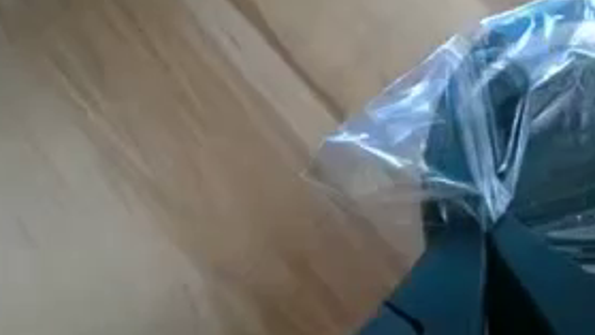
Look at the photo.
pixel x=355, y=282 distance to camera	15.4 centimeters
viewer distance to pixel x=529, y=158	11.9 centimeters
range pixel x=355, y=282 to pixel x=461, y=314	8.4 centimeters
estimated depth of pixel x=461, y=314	7.0 centimeters
